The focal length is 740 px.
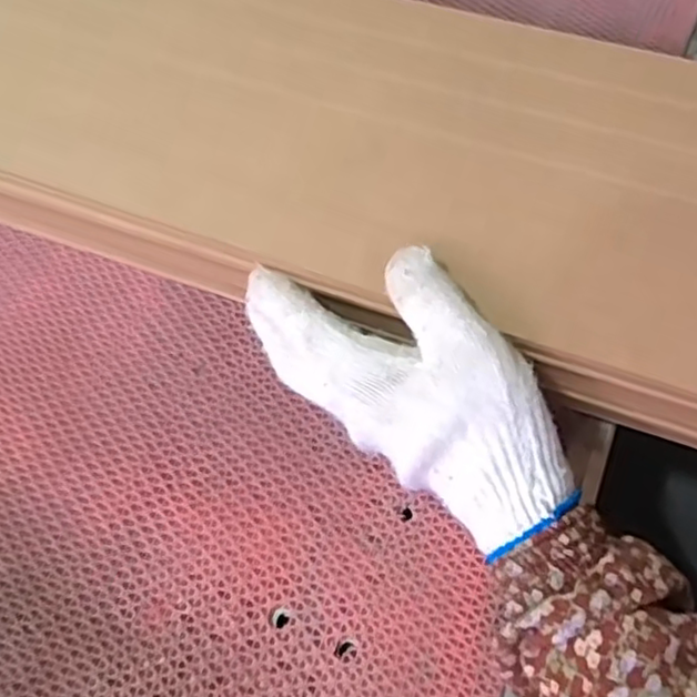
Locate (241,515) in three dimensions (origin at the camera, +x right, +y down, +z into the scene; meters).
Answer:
(-0.050, 0.079, 0.384)

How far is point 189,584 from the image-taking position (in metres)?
0.373

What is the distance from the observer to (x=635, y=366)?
31.4cm

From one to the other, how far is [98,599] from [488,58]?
344 millimetres

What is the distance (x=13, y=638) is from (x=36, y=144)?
9.52 inches

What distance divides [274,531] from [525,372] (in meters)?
0.148

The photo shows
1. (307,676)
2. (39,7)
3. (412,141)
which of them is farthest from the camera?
(39,7)

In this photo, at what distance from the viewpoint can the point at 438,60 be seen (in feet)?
1.350

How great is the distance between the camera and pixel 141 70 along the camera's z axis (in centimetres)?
43.3

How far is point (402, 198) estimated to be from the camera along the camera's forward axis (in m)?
0.369

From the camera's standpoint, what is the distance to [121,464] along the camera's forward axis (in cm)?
40.4

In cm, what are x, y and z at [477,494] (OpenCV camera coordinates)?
(5.5, 5.9, 31.6)

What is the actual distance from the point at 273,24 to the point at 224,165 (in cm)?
11.5

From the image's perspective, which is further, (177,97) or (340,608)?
(177,97)

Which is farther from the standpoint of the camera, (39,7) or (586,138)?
(39,7)

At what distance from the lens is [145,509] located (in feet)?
1.284

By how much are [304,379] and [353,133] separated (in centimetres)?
13.7

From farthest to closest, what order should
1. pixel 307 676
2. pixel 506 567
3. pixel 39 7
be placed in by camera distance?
pixel 39 7, pixel 307 676, pixel 506 567

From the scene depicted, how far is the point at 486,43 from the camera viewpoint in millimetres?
413

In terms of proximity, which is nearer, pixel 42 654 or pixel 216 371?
pixel 42 654

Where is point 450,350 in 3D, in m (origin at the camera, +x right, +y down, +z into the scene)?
(0.043, 0.000, 0.312)

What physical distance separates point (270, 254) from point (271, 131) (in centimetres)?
7.8

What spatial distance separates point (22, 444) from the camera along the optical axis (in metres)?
0.416
